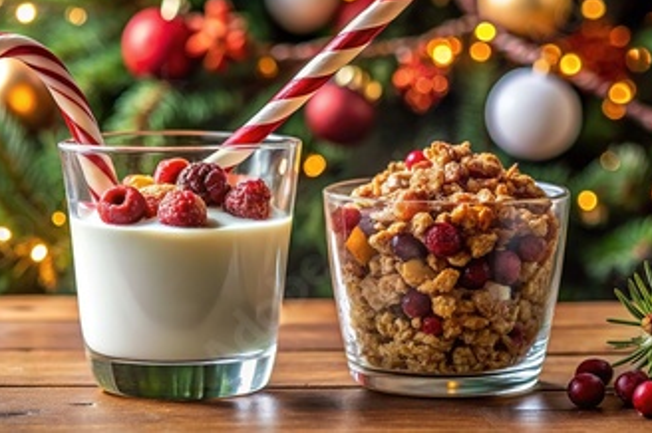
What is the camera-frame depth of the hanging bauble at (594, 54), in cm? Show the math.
Edge pixels: (559, 44), (626, 44)
Physical size across the line of sight ≈ 3.9 cm
Size in pixels = 626 - 559 = 67 px
Focal length ≈ 1910 px
Distance from the camera = focal length × physical size / size in pixels = 1910 × 3.9 / 67 = 111.2 cm
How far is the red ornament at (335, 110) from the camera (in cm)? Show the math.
Edge pixels: (304, 113), (374, 113)
Physical size across the line of sight ≈ 3.9 cm
Size in pixels = 374 - 304 = 70 px
Distance from the camera = focal length × physical size / size in pixels = 1910 × 3.9 / 70 = 106.4 cm
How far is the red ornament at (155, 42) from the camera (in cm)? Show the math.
Edge pixels: (156, 7), (156, 77)
Physical size across the line of sight ≈ 3.9 cm
Size in pixels = 77 - 7 = 70 px
Distance from the camera = focal length × physical size / size in pixels = 1910 × 3.9 / 70 = 106.4 cm
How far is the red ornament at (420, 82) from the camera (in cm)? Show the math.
Edge pixels: (396, 67), (443, 97)
Physical size across the line of sight ≈ 3.2 cm
Size in pixels = √((443 - 396)² + (97 - 67)²) = 56 px
Distance from the camera = focal length × physical size / size in pixels = 1910 × 3.2 / 56 = 109.1 cm
